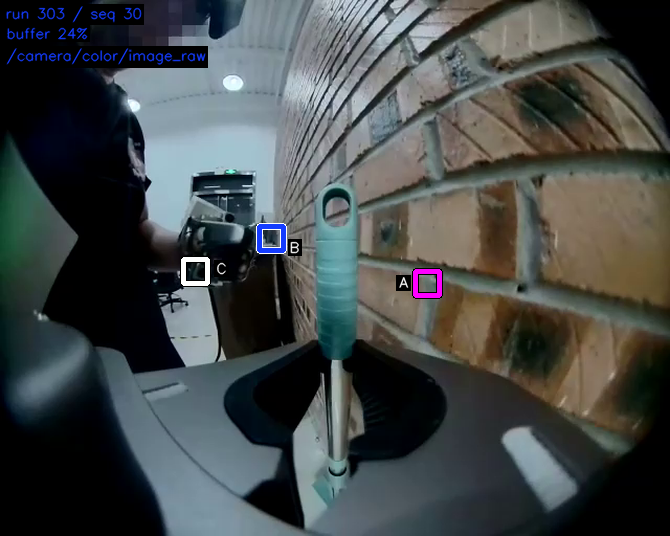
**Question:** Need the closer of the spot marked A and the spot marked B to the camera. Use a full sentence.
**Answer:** From the camera's viewpoint, the closer of the spot marked A and the spot marked B is the spot marked A.

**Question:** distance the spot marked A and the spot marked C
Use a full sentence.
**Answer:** The Euclidean distance from the spot marked A to the spot marked C measures 31.3 cm.

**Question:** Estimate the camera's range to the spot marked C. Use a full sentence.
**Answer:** From the lens, the spot marked C is about 20.6 cm away.

